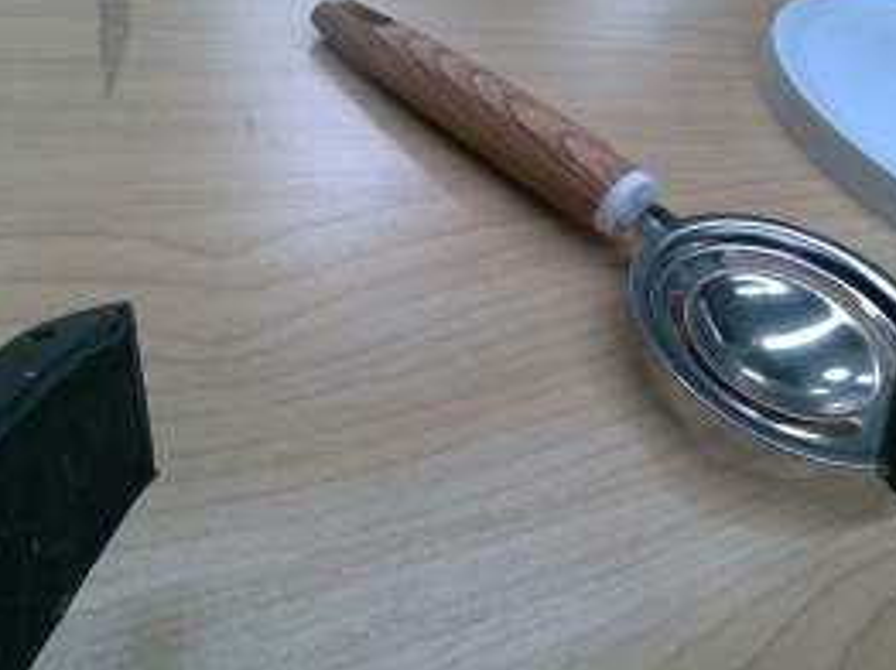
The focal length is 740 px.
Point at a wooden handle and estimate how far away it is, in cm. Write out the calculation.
Pixel: (511, 128)
Edges: (458, 138), (498, 78)
Apparent size = √((498 − 458)² + (138 − 78)²) = 72 px
Physical size ≈ 1.9 cm
Depth = focal length × physical size ÷ apparent size = 740 × 1.9 ÷ 72 = 19.5 cm
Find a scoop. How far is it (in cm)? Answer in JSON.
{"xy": [771, 312], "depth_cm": 15.8}
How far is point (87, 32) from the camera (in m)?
0.215
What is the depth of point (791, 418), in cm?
14.1
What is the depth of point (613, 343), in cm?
16.4
